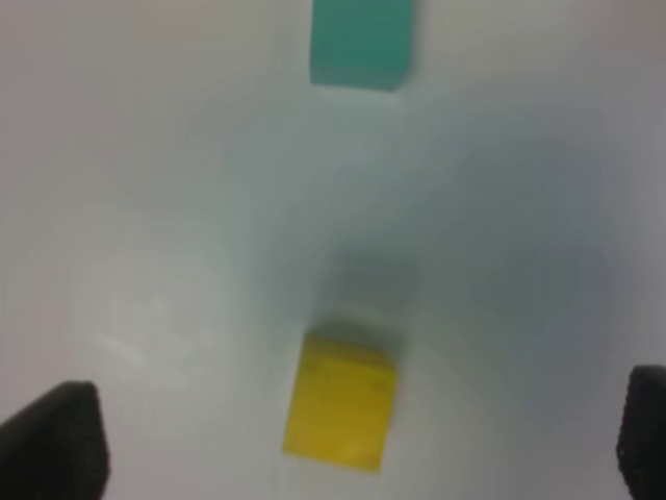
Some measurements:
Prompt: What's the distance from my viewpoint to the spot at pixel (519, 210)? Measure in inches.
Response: 11.2

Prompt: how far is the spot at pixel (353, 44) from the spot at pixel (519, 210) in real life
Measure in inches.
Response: 4.2

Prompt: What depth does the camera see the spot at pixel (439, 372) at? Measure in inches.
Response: 11.0

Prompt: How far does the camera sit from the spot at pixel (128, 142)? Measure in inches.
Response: 11.1

